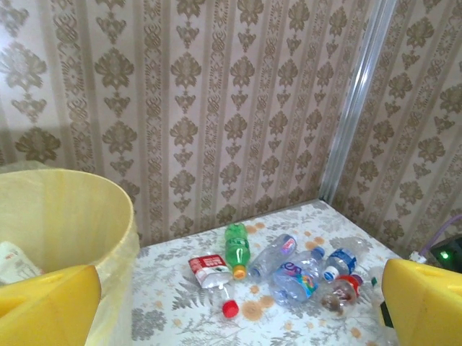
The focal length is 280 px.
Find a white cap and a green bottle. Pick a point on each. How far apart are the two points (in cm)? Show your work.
White cap: pixel (330, 273), depth: about 64.9 cm
Green bottle: pixel (236, 248), depth: about 67.0 cm
Difference in the image plane: about 22.6 cm
Depth difference = 67.0 - 64.9 = 2.1 cm
Straight-line distance = sqrt(difference in the image plane^2 + depth difference^2) = sqrt(22.6^2 + 2.1^2) = 22.7 cm
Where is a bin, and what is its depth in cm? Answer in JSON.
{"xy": [69, 218], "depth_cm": 45.7}
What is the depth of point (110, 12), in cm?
47.1
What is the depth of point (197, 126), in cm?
66.1
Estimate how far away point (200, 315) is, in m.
0.56
